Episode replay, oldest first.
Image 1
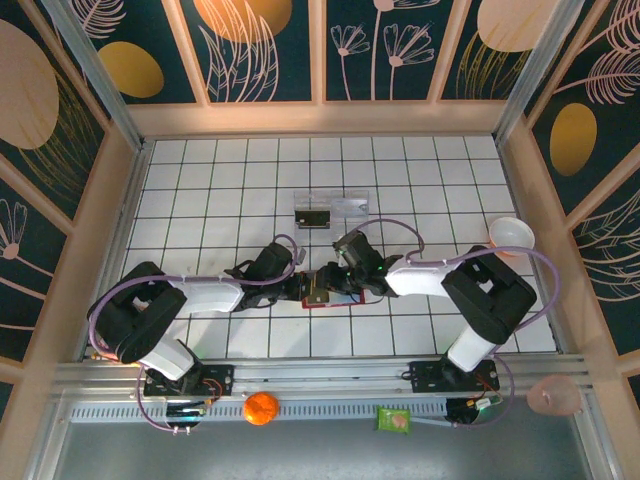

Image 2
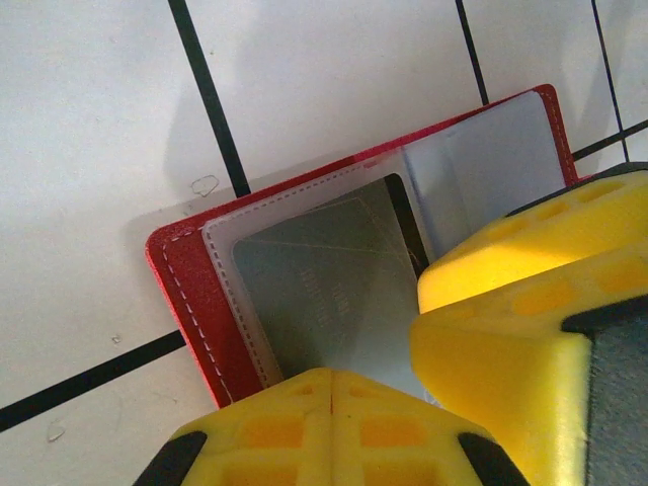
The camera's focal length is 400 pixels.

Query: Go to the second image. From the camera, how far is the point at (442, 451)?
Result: 6.0 centimetres.
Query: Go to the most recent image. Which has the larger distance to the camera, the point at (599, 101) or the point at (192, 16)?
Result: The point at (599, 101).
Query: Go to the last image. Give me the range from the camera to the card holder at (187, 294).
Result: 8.4 centimetres.
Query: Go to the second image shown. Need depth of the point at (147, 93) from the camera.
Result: 8.6 centimetres.
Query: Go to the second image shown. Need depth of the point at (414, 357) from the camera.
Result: 9.2 centimetres.
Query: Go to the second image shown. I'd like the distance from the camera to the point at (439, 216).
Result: 12.2 centimetres.
